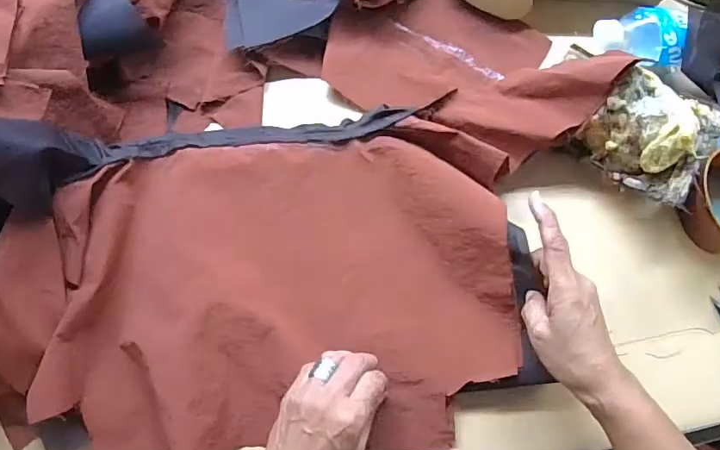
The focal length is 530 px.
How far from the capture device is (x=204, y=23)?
48.2 cm

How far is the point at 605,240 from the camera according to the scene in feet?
1.40

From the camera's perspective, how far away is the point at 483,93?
17.43 inches

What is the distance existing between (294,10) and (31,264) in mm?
322

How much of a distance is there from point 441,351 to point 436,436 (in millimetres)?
69

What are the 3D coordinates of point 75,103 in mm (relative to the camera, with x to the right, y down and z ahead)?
(-245, -114, 406)

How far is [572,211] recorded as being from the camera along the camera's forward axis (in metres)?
0.44

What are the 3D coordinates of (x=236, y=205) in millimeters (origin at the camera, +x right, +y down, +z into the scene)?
(-99, -17, 418)

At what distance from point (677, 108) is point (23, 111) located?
1.735 ft

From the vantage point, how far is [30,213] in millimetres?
373

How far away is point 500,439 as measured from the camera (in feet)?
1.27

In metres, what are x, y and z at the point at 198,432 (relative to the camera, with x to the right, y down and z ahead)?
(-0.126, 0.157, 0.372)

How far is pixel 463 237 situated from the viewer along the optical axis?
0.40 m

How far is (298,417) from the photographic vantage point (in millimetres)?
345

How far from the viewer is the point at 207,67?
474 mm
